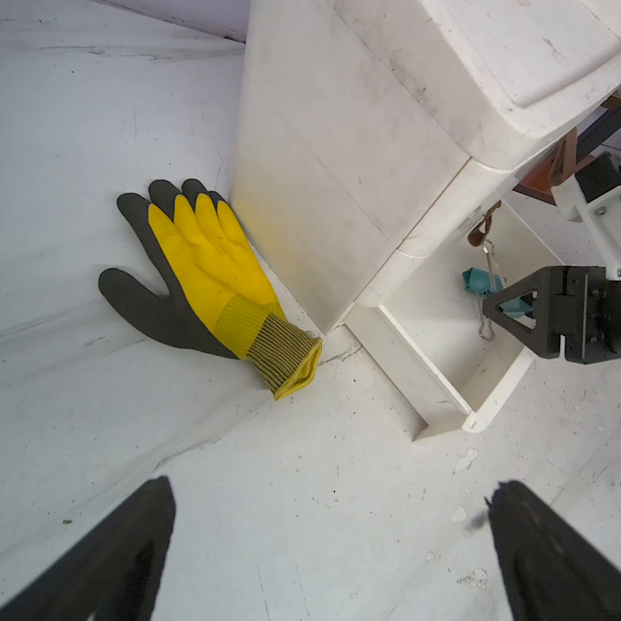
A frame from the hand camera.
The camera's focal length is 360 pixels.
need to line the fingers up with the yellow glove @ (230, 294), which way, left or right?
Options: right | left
left
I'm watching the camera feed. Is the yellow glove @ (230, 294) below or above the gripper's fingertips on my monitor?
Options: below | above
above
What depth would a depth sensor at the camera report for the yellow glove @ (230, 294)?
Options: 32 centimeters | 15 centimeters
32 centimeters
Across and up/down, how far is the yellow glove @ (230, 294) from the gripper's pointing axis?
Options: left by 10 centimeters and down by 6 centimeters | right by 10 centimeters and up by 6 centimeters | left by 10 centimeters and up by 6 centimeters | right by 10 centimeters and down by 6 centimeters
left by 10 centimeters and down by 6 centimeters
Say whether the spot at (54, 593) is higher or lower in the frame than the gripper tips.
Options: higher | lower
lower
